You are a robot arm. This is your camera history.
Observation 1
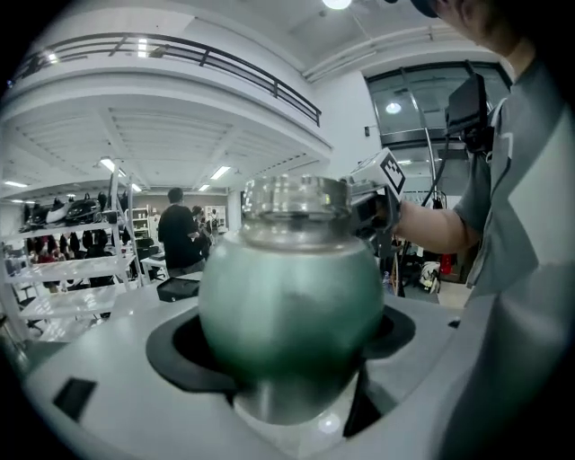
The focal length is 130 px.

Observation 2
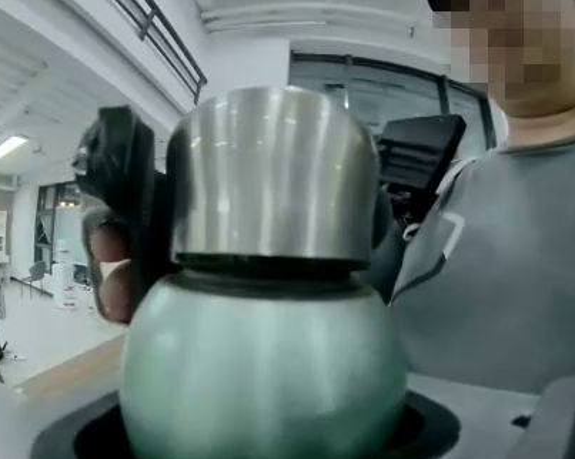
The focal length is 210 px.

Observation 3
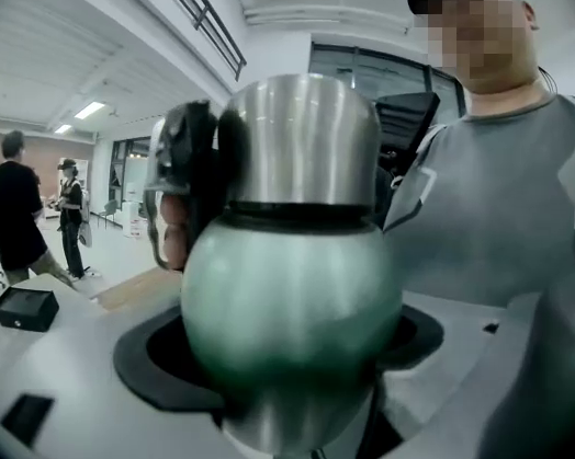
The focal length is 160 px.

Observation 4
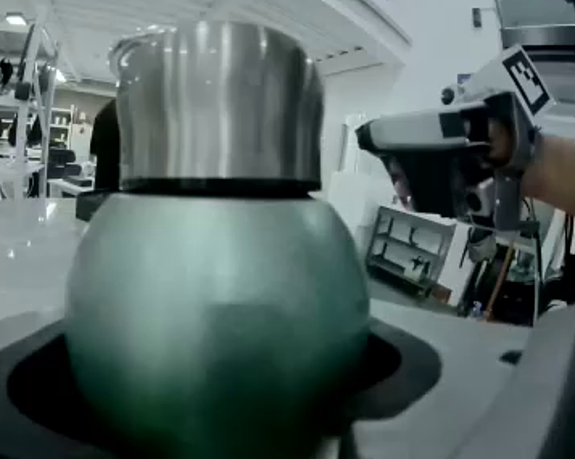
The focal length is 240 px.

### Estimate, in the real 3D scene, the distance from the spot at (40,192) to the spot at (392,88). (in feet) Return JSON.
{"estimate_ft": 12.4}

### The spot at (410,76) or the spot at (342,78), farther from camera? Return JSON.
{"estimate": "spot at (342,78)"}

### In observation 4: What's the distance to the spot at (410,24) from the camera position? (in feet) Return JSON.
{"estimate_ft": 7.5}

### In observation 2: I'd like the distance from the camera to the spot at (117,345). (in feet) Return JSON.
{"estimate_ft": 6.2}

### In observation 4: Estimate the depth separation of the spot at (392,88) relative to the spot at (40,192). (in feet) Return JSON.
{"estimate_ft": 4.8}

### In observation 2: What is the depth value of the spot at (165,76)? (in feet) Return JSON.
{"estimate_ft": 5.5}

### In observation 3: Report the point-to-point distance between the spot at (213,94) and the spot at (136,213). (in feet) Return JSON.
{"estimate_ft": 11.5}

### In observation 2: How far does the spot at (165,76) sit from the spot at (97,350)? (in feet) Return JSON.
{"estimate_ft": 10.2}

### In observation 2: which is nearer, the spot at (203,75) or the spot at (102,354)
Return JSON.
{"estimate": "spot at (102,354)"}

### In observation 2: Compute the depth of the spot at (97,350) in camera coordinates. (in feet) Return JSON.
{"estimate_ft": 5.6}

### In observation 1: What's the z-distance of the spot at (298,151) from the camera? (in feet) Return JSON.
{"estimate_ft": 9.7}

